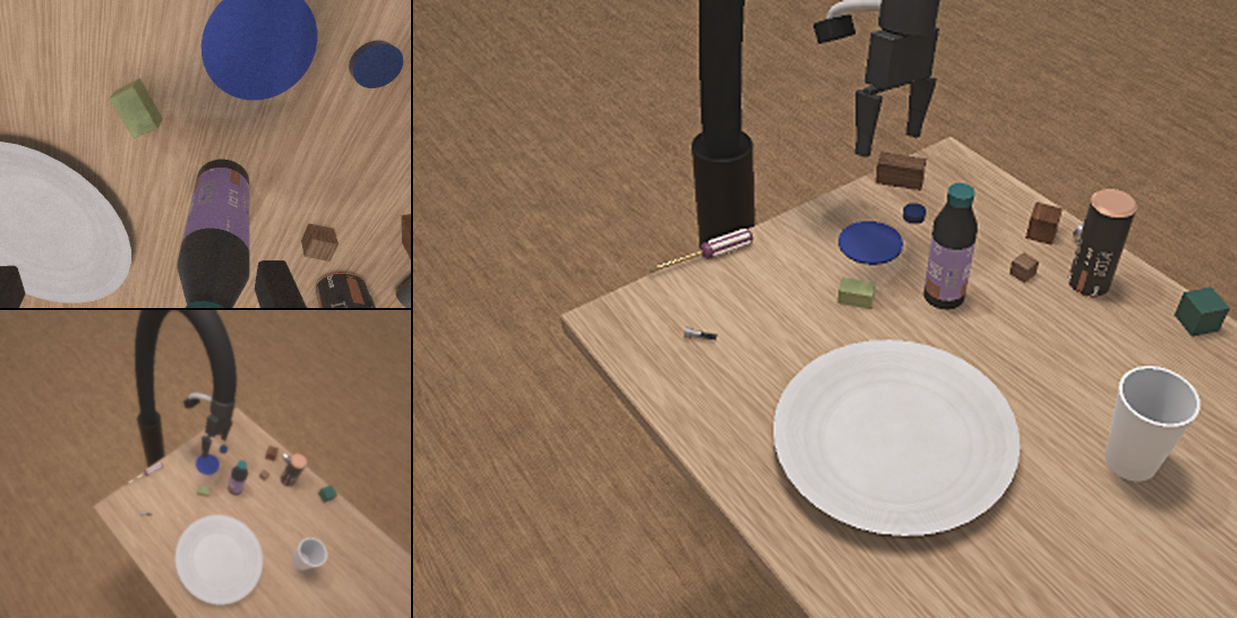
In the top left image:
Q: How much is the distance from the cap at (x=376, y=63) to the point at (x=329, y=306)? A rough figure will do.
A: Straight line: 236 mm.
Q: closest to cam between the bottle at (x=215, y=254) and the cube at (x=319, y=242)?
A: The closer one is the bottle.
Q: Say the depth of the point at (x=139, y=294). A rough figure will do.
A: 440 mm from the camera.
Q: Let me know the depth of the block at (x=136, y=109). A rough figure will do.
A: Estimated at 275 mm.
Q: Need depth of the cap at (x=376, y=63) from the camera. A rough figure will do.
A: That's 251 mm.
